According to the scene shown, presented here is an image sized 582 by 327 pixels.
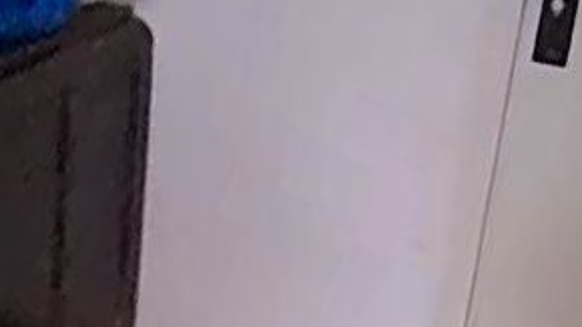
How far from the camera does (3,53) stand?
4.616 ft

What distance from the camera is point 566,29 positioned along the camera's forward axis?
1.43 metres

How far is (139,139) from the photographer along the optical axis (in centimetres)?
176.8

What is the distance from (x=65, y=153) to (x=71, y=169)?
0.03 metres

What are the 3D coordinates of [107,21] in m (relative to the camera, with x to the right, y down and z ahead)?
(-0.265, -0.206, 1.619)

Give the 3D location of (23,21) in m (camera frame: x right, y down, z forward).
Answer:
(-0.341, -0.181, 1.419)

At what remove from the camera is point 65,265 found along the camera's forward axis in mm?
1909

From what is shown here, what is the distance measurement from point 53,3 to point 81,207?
0.45 meters

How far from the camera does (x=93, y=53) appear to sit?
157.9 cm

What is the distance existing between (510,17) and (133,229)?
0.70 metres

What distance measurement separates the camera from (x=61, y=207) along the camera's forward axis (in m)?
1.81

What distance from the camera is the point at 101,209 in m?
1.76

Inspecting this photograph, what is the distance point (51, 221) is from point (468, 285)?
29.47 inches

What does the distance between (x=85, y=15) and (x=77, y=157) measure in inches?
10.25

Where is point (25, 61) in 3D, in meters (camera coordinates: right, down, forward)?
(-0.333, -0.128, 1.400)

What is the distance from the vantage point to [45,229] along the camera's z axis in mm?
1872

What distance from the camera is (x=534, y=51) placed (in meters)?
1.57
